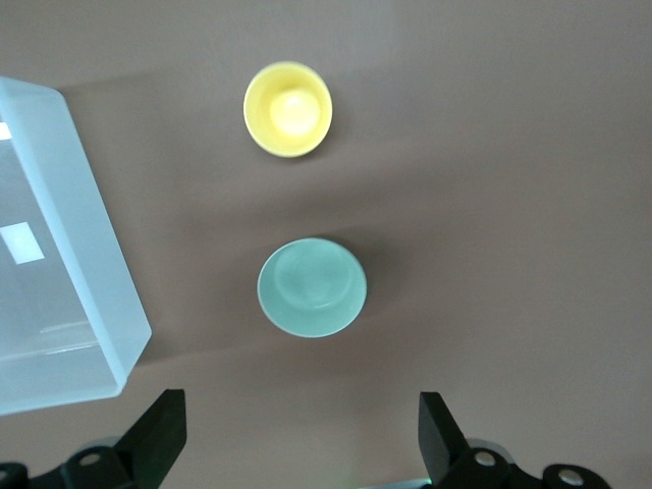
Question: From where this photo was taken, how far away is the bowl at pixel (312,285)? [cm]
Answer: Around 48.8 cm.

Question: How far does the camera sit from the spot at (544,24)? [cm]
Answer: Around 39.7 cm.

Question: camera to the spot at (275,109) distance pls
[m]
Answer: Around 0.416 m.

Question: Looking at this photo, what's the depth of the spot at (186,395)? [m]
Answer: Around 0.537 m.

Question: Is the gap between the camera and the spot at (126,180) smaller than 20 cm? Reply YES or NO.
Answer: NO.

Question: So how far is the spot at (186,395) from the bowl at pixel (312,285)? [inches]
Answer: Around 9.4 in.

